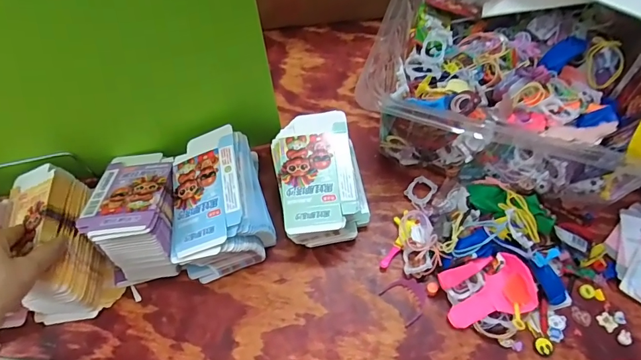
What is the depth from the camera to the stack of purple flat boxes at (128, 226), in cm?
50.4
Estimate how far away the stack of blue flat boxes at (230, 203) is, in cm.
51.2
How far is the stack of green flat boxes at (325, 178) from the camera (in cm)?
52.8
